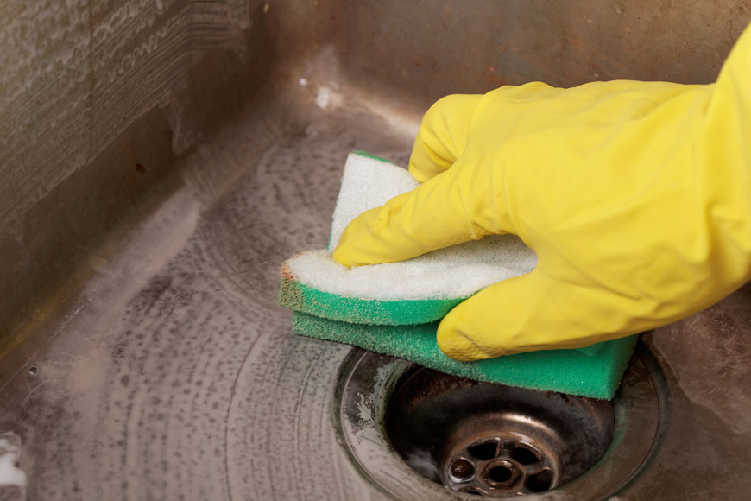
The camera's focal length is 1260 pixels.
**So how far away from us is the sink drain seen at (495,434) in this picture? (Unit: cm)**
46.9 cm

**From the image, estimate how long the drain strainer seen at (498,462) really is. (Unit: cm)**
4.3 cm

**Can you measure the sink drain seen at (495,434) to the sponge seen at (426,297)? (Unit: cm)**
7.6 cm

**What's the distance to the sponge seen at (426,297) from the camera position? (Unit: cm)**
42.1 cm

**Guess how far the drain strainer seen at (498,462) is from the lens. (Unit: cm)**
45.9 cm

